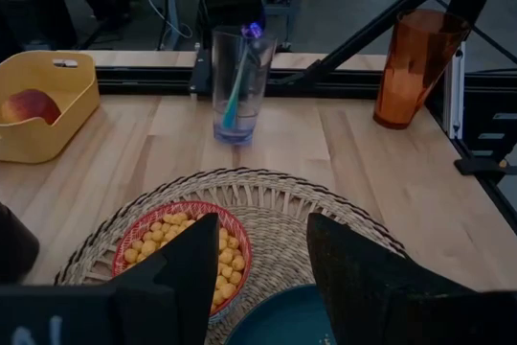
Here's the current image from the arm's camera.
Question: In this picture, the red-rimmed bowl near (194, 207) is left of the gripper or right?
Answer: Left

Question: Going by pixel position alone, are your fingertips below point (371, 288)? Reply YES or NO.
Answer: NO

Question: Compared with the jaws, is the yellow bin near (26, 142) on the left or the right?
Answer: Left

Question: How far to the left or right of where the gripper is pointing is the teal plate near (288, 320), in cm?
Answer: Right by 3.1 centimetres

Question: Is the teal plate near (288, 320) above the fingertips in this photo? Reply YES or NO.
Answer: NO

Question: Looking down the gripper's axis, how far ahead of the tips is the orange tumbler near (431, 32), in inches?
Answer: 13.3 inches

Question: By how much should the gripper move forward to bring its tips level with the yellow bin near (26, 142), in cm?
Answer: 29.1 centimetres

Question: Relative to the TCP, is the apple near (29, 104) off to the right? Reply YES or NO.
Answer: NO

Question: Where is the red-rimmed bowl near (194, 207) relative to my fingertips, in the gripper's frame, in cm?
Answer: Left by 5.6 centimetres; down by 8.1 centimetres; forward by 18.4 centimetres

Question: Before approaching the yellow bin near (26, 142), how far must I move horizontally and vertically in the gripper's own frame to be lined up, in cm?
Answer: Left by 28.8 centimetres; down by 4.0 centimetres

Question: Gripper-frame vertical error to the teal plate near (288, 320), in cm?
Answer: Down by 15.2 centimetres

